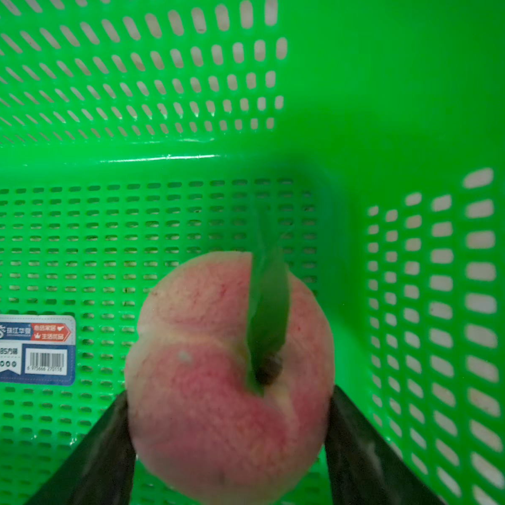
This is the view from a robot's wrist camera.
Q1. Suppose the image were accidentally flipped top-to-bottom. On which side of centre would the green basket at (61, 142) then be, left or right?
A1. Left.

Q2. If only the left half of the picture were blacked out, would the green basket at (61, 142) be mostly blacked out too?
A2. Yes.

